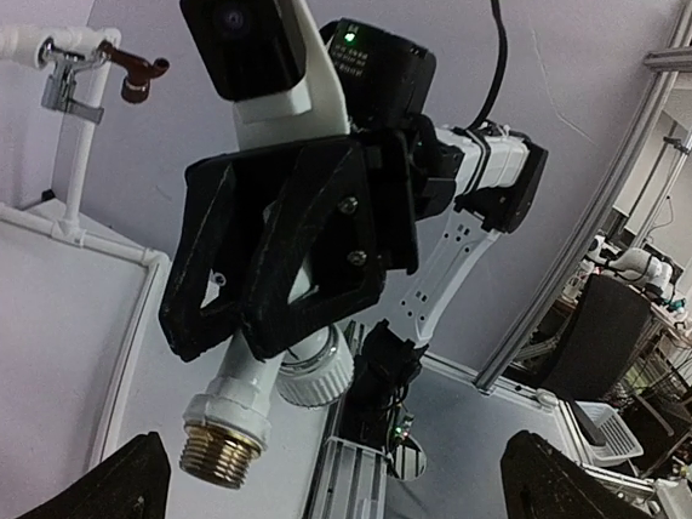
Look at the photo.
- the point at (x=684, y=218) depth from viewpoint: 2.521 m
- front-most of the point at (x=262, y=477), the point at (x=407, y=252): the point at (x=407, y=252)
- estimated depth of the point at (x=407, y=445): 0.596 m
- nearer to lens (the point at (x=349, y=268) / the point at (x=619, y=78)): the point at (x=349, y=268)
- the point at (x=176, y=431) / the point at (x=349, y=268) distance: 0.427 m
